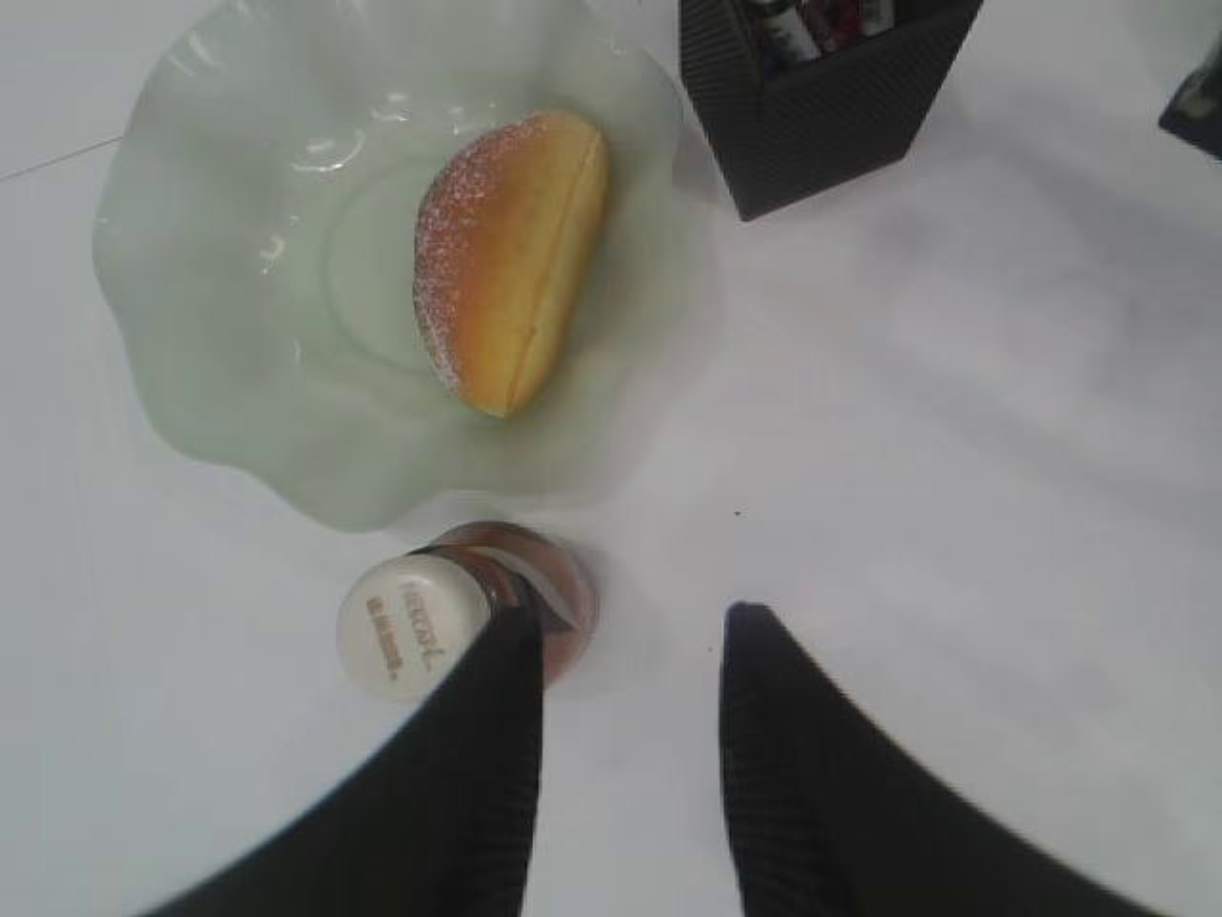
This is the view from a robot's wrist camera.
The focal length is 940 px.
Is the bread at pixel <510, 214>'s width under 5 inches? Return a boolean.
True
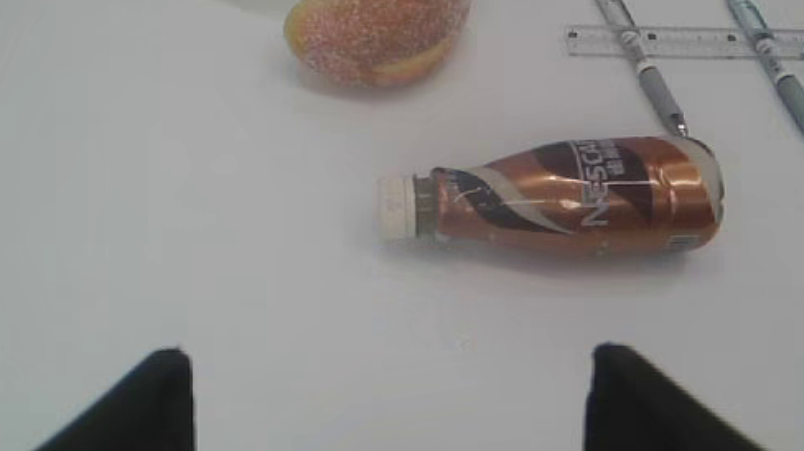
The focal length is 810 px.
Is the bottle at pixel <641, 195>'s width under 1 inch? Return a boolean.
False
